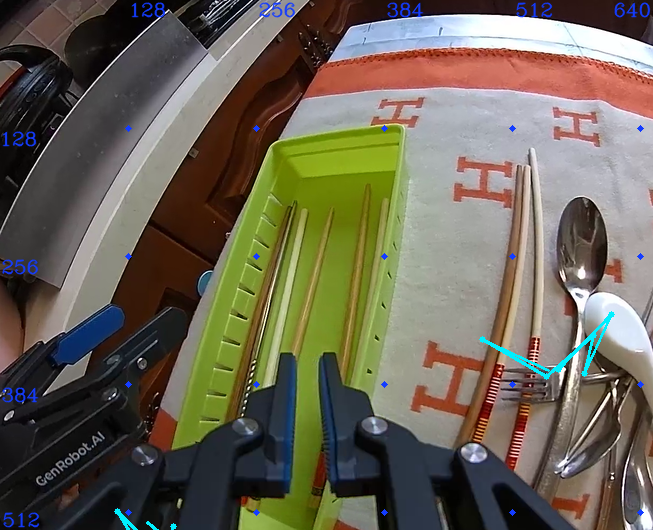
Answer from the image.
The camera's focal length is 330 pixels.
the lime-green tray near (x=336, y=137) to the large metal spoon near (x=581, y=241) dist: 19 cm
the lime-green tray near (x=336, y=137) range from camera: 24 cm
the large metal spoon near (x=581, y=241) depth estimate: 16 cm
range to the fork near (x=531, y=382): 15 cm
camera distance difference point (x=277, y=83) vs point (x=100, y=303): 18 cm
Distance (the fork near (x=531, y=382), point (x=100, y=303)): 34 cm
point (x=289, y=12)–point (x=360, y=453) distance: 53 cm
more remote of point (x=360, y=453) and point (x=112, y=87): point (x=112, y=87)
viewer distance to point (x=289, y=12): 38 cm
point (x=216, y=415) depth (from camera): 21 cm
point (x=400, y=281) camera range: 22 cm
